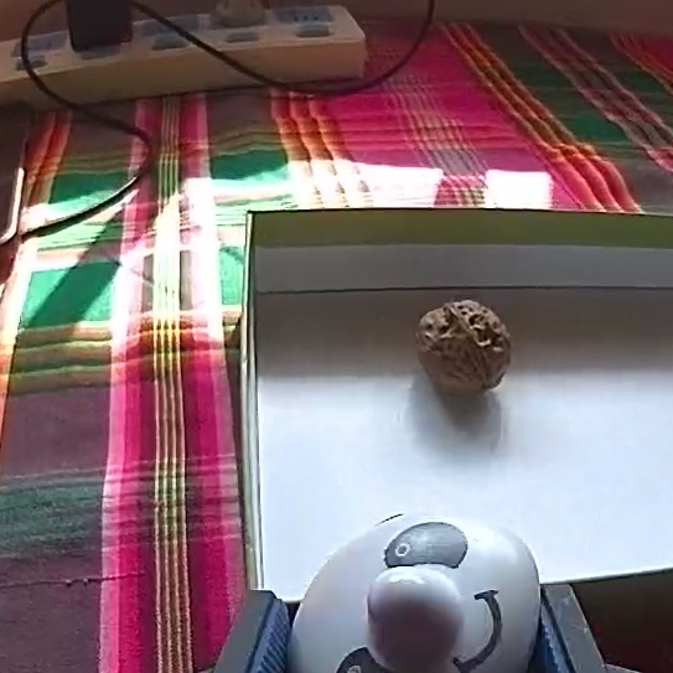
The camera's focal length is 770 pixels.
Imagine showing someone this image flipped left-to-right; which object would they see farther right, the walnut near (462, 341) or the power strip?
The power strip.
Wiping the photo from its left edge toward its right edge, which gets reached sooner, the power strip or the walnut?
The power strip.
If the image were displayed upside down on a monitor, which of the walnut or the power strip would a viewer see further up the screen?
The walnut.
